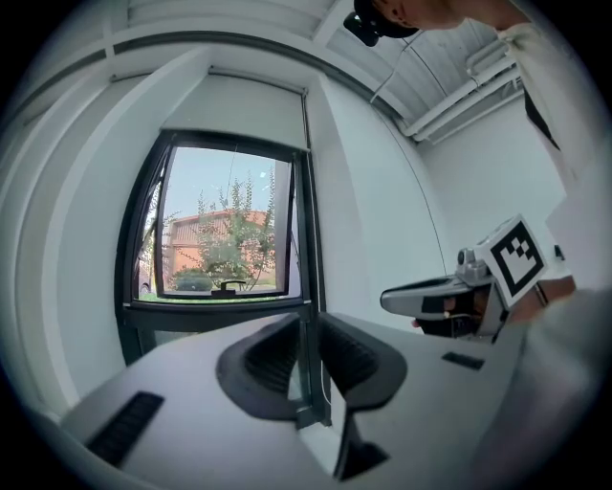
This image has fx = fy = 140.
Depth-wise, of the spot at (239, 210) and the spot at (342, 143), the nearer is the spot at (342, 143).
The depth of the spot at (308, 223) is 62.9 cm.
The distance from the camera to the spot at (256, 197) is 71.1 cm.
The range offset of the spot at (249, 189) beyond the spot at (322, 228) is 9.2 cm.
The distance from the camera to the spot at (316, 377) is 50.9 cm.
